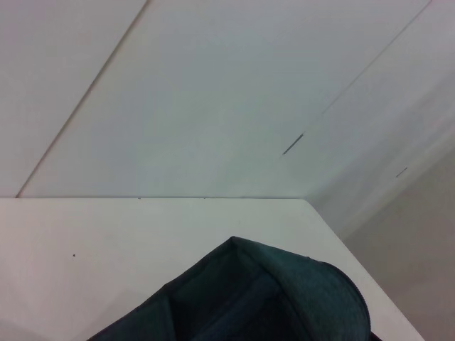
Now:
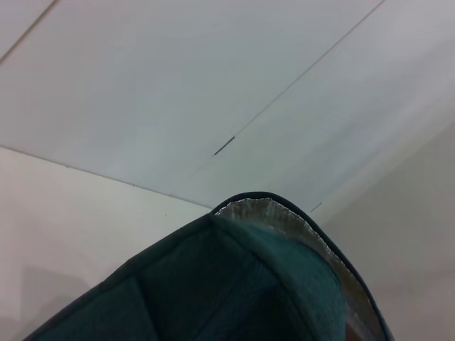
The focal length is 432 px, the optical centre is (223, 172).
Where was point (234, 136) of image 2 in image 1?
[302, 134]
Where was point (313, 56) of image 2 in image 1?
[386, 42]
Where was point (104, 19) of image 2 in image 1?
[153, 72]
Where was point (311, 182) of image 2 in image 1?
[393, 153]
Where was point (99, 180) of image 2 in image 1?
[170, 201]
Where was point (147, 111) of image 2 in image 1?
[208, 136]
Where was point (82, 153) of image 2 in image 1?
[150, 183]
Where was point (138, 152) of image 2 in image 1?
[204, 169]
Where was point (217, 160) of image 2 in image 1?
[286, 158]
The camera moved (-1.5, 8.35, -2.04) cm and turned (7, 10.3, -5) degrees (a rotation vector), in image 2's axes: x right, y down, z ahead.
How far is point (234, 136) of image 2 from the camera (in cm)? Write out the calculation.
Match in image 1: (302, 134)
Lens distortion: small
Without the rotation = (302, 134) rotated by (-7, -10.3, 5) degrees = (224, 191)
Disparity in y = 191 - 136 = 55 px
Pixels from centre = 191 - 172 = 19 px
Depth = (focal length × move down - pixels from centre × move ahead) / disparity = (432 × 8.35 - 19 × (-2.04)) / 55 = (3607.2 - (-38.76)) / 55 = 3645.96 / 55 = 66.3 cm
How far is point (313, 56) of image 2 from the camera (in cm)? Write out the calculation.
Match in image 1: (386, 42)
Lens distortion: small
Without the rotation = (386, 42) rotated by (-7, -10.3, 5) degrees = (307, 113)
Disparity in y = 113 - 56 = 57 px
Pixels from centre = 113 - 172 = -59 px
Depth = (focal length × move down - pixels from centre × move ahead) / disparity = (432 × 8.35 - (-59) × (-2.04)) / 57 = (3607.2 - 120.36) / 57 = 3486.84 / 57 = 61.2 cm
